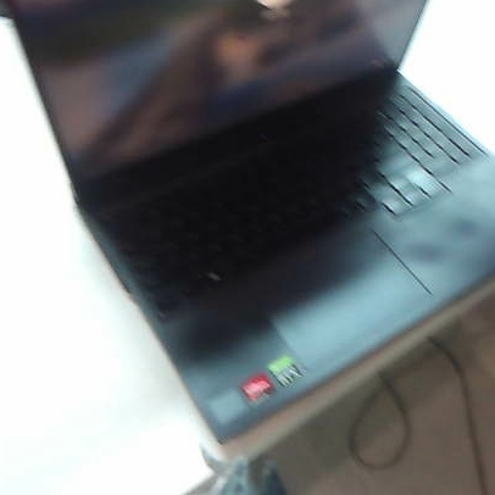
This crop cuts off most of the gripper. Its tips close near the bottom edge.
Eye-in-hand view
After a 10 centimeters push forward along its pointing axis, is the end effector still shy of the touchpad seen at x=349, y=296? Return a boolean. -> true
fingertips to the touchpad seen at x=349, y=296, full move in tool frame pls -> Using the gripper's own axes, the move from the fingertips to the touchpad seen at x=349, y=296 is 39 millimeters to the right, 150 millimeters down and 295 millimeters forward.
